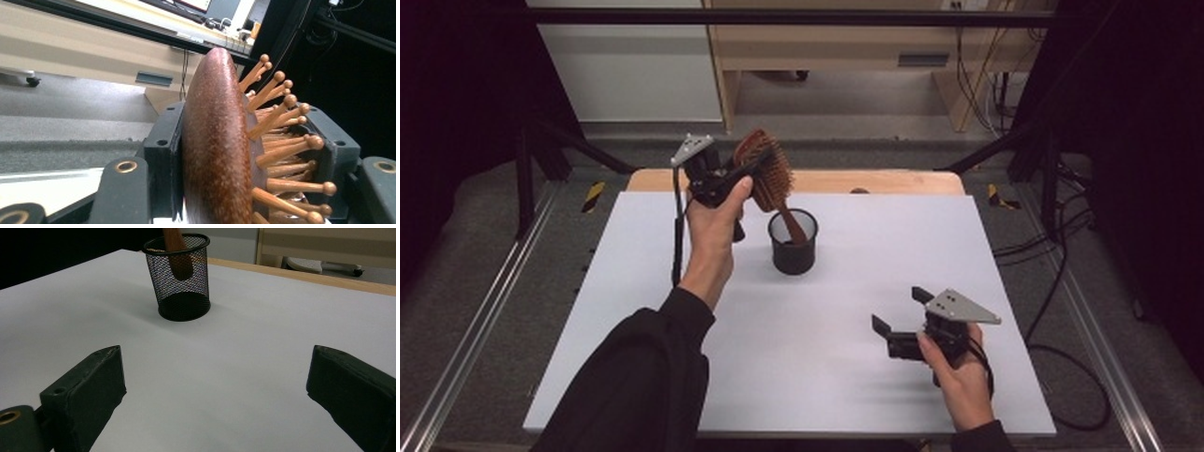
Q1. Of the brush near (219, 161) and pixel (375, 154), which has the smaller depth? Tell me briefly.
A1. the brush near (219, 161)

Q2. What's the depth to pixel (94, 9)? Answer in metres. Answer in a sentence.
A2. Pixel (94, 9) sits about 0.967 meters away.

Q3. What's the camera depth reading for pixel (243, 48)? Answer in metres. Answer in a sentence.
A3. I'd say 1.579 meters.

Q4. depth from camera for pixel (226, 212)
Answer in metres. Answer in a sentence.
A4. That's 0.062 meters.

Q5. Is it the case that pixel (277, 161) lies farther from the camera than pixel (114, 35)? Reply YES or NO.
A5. NO.

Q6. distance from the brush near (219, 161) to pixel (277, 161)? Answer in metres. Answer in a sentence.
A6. My estimate is 0.027 meters.

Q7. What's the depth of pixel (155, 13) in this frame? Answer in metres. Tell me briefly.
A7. Roughly 1.258 meters from the viewpoint.

